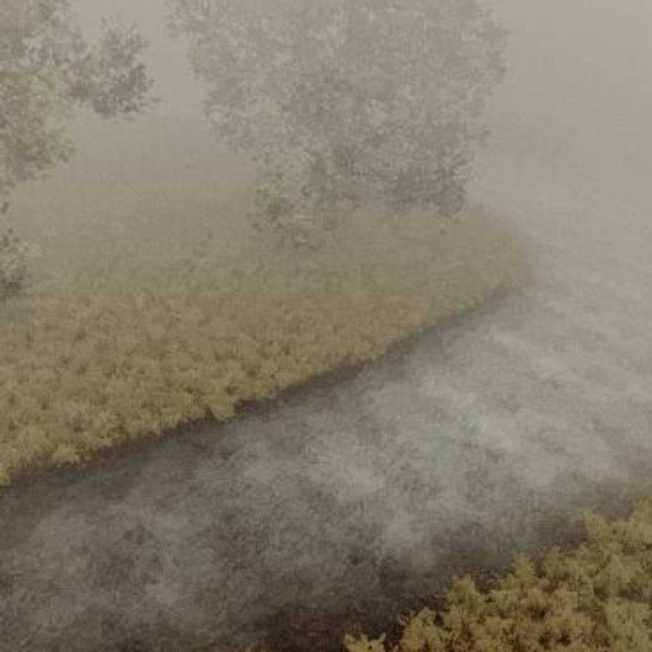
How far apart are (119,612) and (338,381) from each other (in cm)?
895

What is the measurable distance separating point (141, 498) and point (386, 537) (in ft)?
17.7

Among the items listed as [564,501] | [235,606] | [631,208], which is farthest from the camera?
[631,208]

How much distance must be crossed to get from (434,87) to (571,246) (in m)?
12.6

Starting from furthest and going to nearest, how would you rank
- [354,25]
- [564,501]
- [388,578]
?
[354,25], [564,501], [388,578]

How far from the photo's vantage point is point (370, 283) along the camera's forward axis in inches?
936

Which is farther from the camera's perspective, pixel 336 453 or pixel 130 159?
pixel 130 159

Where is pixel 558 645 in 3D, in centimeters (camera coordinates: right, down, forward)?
(397, 542, 956)

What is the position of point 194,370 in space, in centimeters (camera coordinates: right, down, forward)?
(-364, 123, 1598)

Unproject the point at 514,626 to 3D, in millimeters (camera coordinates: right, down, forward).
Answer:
(3505, 5554, 10450)

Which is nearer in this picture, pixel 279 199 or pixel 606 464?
pixel 606 464

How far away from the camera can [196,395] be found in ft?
52.5

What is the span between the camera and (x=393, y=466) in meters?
14.3

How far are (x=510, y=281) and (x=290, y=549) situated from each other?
17757 millimetres

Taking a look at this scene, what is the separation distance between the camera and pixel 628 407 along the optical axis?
17.8 metres

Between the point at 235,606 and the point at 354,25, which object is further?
the point at 354,25

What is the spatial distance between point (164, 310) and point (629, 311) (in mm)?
19790

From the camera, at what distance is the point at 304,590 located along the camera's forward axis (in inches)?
426

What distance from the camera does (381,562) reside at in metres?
11.6

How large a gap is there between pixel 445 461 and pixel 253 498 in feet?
16.6

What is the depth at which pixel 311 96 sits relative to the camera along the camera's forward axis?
21.8 metres

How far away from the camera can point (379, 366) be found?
60.3ft
